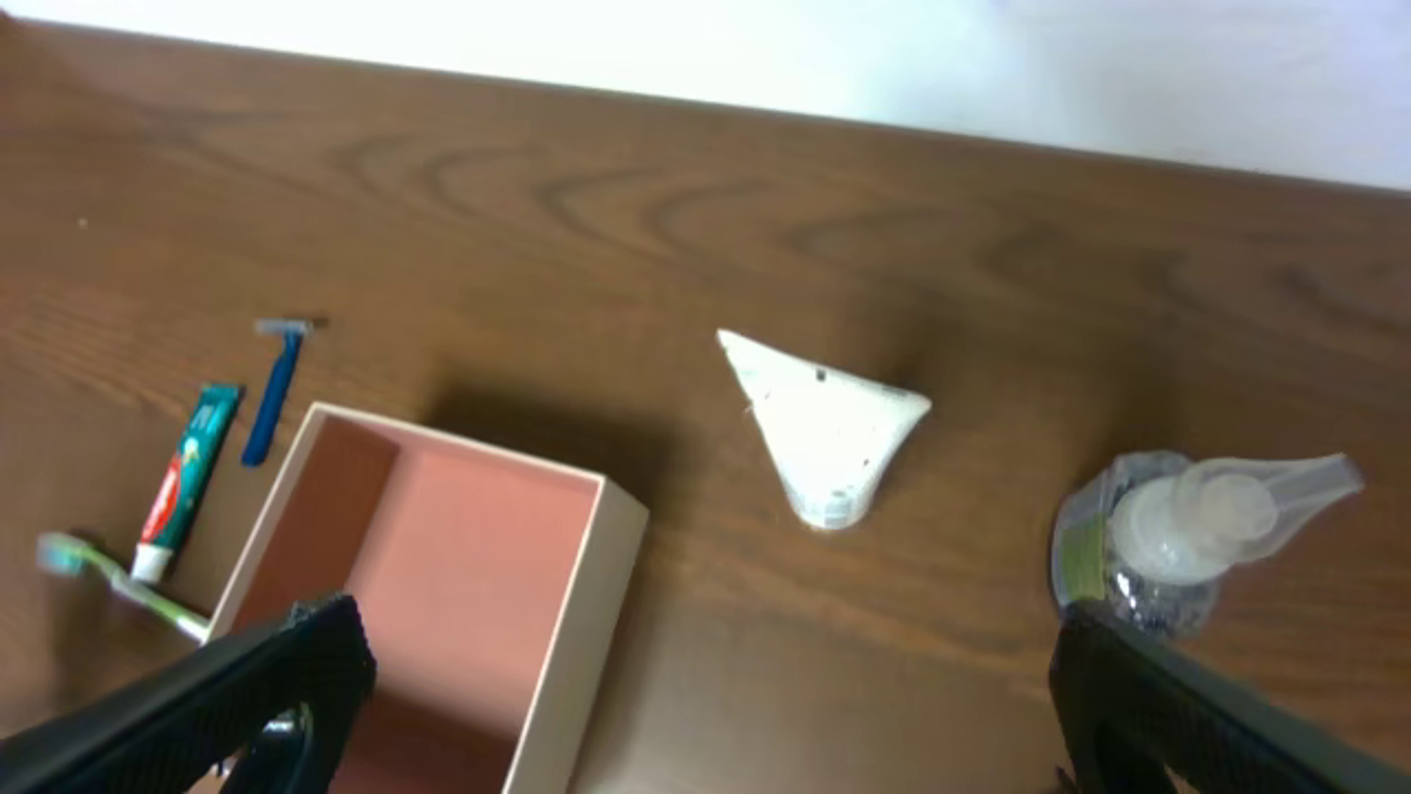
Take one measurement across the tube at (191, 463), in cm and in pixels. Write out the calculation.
Physical size ~ 14.7 cm
Opposite edges: (145, 581), (223, 384)
Apparent size = sqrt((223 - 145)**2 + (581 - 384)**2) = 212 px
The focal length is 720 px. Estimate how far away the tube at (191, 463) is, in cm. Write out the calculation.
Depth = focal length * physical size / apparent size = 720 * 14.7 / 212 = 49.9 cm
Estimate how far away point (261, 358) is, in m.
0.551
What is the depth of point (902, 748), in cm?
38.1
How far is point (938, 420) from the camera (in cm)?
43.8
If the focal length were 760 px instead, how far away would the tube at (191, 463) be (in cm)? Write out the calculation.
Depth = focal length * physical size / apparent size = 760 * 14.7 / 212 = 52.7 cm
